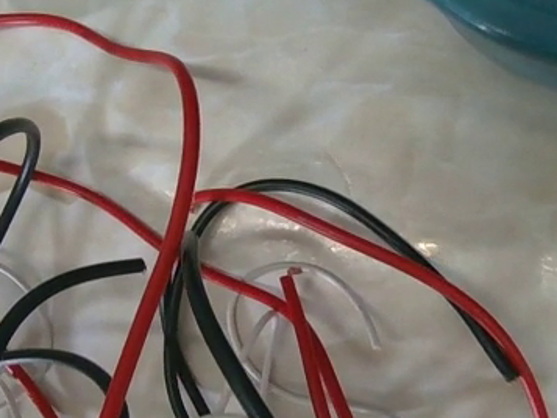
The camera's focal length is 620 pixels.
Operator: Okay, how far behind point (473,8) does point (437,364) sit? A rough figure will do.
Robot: about 6 centimeters
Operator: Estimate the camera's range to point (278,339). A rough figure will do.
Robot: about 16 centimeters
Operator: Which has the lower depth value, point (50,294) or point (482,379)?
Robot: point (482,379)
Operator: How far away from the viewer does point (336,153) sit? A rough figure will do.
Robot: about 16 centimeters
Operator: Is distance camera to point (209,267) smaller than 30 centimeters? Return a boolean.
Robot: true
